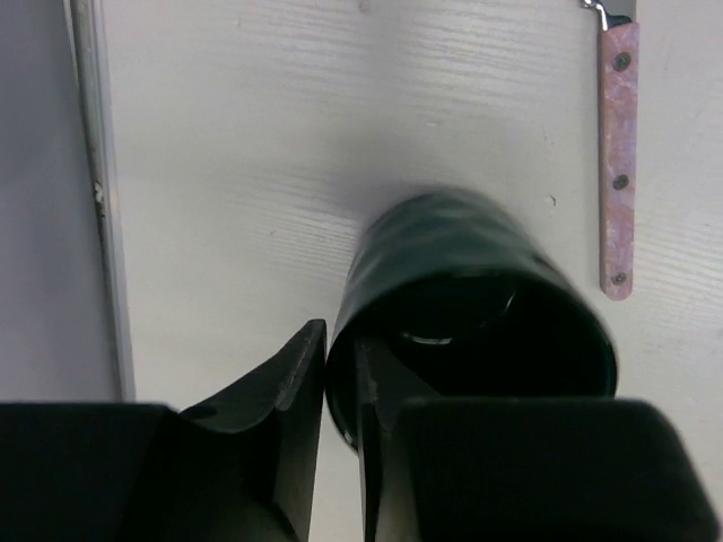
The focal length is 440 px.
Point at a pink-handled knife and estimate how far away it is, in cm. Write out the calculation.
Location: (617, 169)
Opposite edges: (612, 25), (627, 297)
Apparent span = √((627 − 612)² + (297 − 25)²) = 272 px
True span ≈ 11.7 cm
Depth = focal length × true span ÷ apparent span = 440 × 11.7 ÷ 272 = 18.9 cm
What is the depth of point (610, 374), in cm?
14.0
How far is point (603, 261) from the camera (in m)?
0.198
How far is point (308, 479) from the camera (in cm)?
10.6
